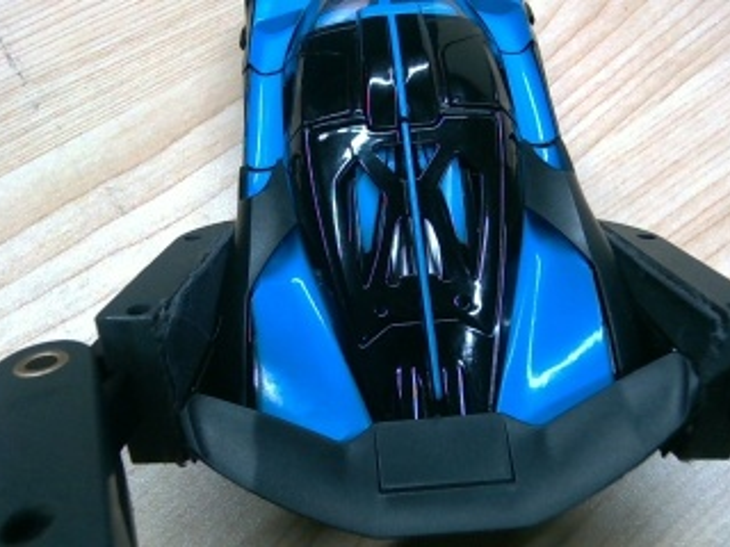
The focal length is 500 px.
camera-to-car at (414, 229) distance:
8.1 cm.
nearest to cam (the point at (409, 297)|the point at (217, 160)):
The point at (409, 297).
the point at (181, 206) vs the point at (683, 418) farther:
The point at (181, 206).
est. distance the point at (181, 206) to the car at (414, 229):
6.9 cm.
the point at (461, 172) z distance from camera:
8.4 cm.
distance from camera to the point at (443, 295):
7.8 cm.
